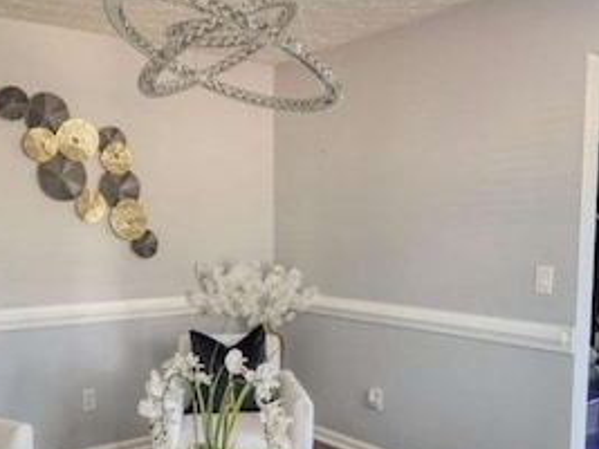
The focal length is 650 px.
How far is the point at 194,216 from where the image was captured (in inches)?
166

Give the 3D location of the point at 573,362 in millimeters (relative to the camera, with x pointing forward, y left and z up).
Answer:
(3038, -1257, -648)

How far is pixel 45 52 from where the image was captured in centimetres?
360

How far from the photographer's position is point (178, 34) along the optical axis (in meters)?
2.09

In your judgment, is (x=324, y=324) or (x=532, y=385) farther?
(x=324, y=324)

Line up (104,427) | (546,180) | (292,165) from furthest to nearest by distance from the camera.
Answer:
(292,165)
(104,427)
(546,180)

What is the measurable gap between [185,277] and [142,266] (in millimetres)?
307

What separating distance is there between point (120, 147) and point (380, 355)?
1997 mm

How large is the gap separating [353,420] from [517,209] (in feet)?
5.55

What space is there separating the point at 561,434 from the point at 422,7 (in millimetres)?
2232

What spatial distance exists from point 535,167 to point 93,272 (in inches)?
97.9

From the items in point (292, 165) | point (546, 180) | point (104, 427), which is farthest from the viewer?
point (292, 165)

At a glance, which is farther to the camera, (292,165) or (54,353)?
(292,165)

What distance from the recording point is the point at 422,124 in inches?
146

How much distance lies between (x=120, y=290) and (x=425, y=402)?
6.30ft

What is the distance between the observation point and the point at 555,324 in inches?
122

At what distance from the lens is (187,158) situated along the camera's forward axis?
4175 mm

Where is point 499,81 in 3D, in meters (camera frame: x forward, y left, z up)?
(3.36, -0.98, 0.70)

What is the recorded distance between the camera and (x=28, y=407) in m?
3.52

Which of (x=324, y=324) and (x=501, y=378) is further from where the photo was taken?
(x=324, y=324)

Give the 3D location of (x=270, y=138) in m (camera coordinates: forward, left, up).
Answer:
(4.62, 0.22, 0.59)

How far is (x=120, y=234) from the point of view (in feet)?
12.7

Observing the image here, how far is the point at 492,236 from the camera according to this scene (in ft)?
11.0
